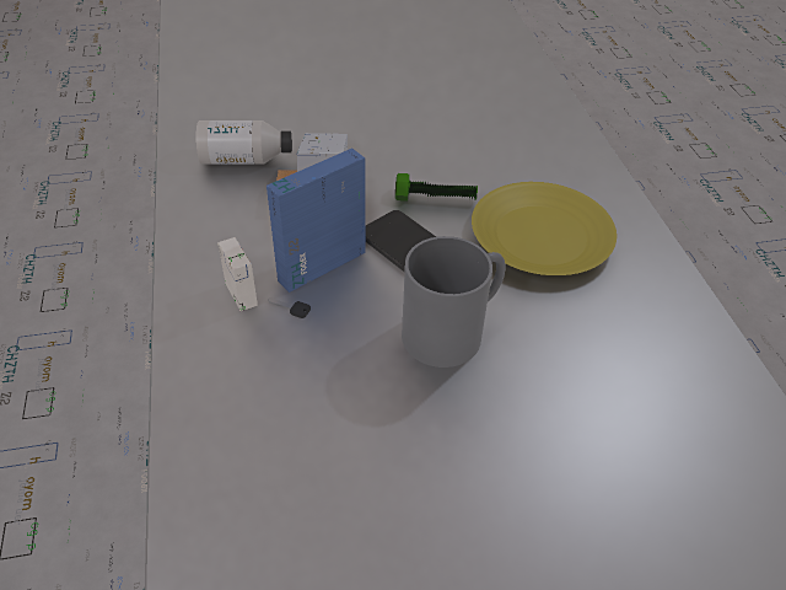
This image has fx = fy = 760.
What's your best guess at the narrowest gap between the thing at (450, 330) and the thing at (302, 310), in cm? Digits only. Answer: 11
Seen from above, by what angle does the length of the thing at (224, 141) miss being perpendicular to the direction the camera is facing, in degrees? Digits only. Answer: 3
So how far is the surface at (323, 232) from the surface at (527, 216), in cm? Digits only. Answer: 28
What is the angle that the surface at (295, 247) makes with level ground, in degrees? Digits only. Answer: 90
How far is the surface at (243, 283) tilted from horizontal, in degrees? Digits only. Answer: 90
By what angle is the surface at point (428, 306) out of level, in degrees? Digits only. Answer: 90
